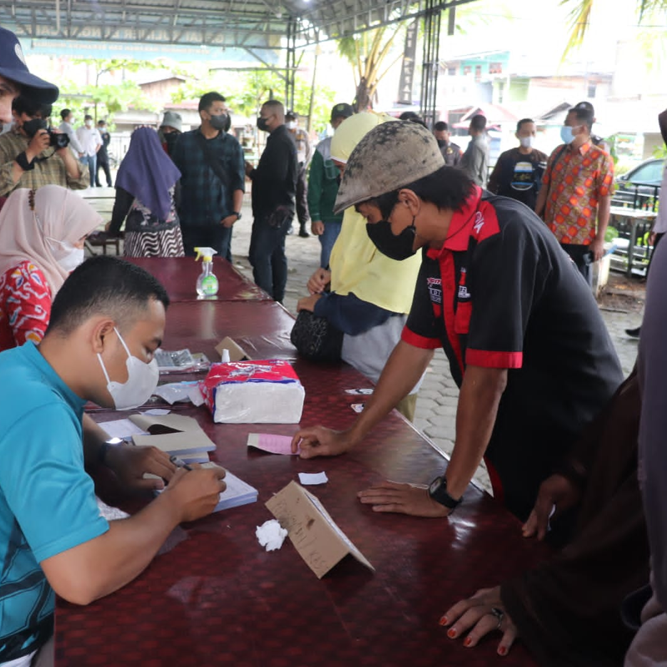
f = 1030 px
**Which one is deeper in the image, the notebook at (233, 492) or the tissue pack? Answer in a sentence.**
It's the tissue pack.

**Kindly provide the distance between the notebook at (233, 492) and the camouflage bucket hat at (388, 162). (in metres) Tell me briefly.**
About 0.66 meters, straight-line.

